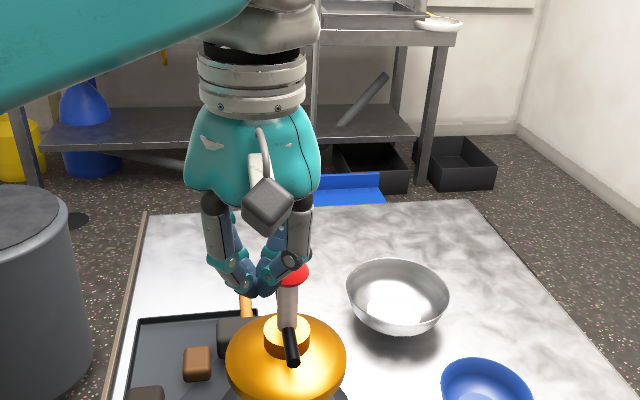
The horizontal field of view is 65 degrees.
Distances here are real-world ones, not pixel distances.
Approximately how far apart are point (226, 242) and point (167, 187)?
9.002 feet

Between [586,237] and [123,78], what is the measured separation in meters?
2.89

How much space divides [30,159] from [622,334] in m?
2.83

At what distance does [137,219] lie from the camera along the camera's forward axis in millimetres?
2607

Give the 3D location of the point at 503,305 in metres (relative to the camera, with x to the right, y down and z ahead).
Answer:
(0.342, 0.197, 0.943)

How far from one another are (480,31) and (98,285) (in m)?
2.91

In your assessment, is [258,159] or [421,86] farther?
[421,86]

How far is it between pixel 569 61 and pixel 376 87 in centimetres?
134.0

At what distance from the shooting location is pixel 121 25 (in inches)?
7.16

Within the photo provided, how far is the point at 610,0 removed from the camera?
2.91 metres

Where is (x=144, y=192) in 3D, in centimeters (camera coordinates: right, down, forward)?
(-99.1, -4.2, 285.3)

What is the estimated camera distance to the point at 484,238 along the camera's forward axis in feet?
3.74

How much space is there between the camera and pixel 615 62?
289.6 cm

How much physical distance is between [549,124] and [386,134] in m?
1.35

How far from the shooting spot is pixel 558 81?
11.138 ft

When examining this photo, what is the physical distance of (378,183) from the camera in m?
2.64

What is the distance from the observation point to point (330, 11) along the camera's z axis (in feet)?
8.32

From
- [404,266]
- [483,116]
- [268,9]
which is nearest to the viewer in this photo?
[268,9]

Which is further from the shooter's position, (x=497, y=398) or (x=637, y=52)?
(x=637, y=52)

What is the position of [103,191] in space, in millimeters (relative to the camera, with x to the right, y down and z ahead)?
(-1217, -48, 2841)

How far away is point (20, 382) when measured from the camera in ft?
4.94

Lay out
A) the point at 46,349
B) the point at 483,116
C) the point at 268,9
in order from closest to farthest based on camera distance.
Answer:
1. the point at 268,9
2. the point at 46,349
3. the point at 483,116

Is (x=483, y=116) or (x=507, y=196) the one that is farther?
(x=483, y=116)
